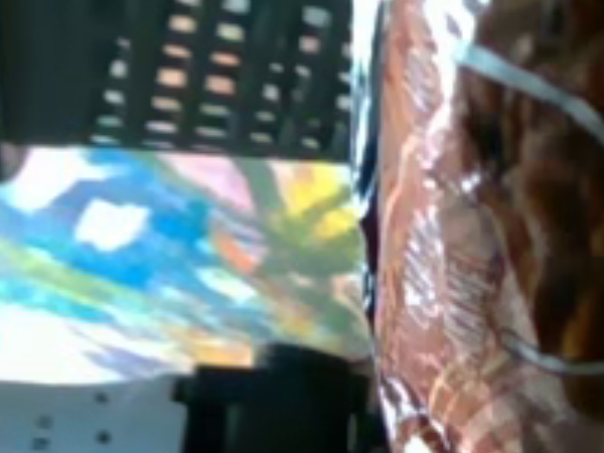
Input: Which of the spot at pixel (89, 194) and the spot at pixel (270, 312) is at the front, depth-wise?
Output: the spot at pixel (89, 194)
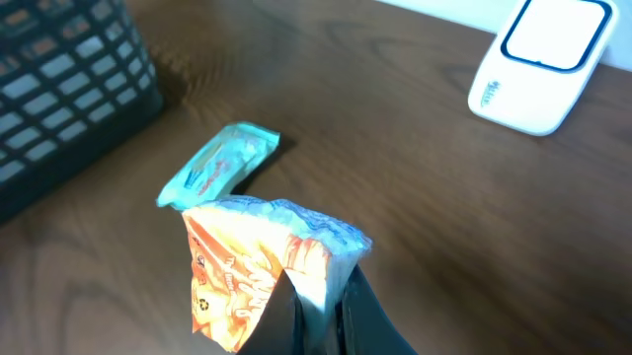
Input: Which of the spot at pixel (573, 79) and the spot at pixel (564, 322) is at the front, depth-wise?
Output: the spot at pixel (564, 322)
